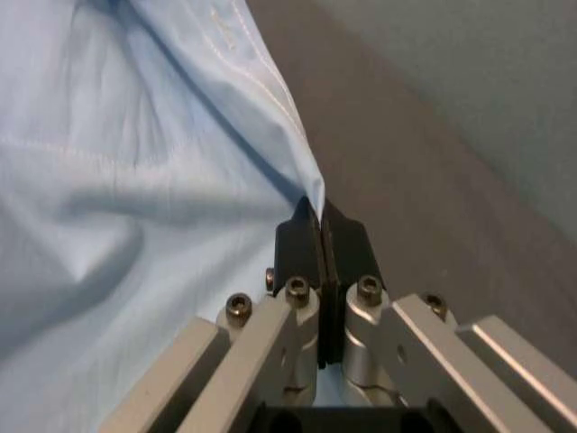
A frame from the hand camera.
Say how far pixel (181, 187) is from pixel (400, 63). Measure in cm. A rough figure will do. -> 26 centimetres
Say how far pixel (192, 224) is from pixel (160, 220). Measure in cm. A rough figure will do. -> 2 centimetres
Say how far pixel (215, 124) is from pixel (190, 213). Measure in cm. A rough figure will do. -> 5 centimetres
